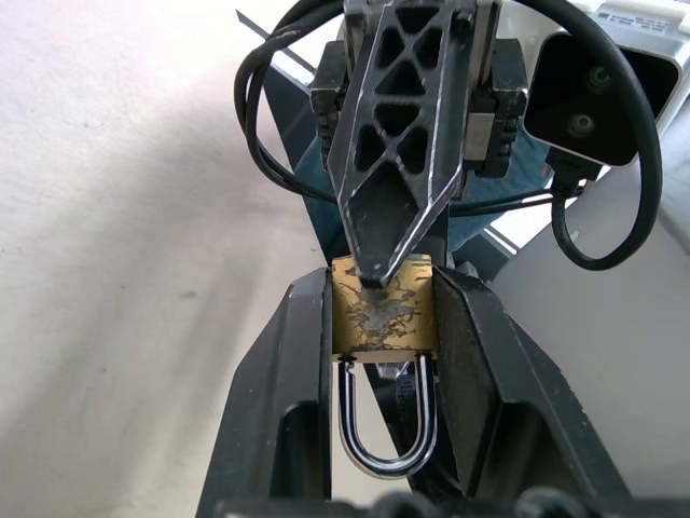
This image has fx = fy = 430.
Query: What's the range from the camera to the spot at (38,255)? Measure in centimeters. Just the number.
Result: 16.1
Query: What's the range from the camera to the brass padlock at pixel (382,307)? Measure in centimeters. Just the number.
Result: 9.1
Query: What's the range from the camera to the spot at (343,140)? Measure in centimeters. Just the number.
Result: 9.3
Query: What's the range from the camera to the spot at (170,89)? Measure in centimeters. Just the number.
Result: 28.5
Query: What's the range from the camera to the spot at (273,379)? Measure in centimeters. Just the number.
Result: 6.4
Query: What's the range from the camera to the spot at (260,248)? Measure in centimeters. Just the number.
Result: 25.3
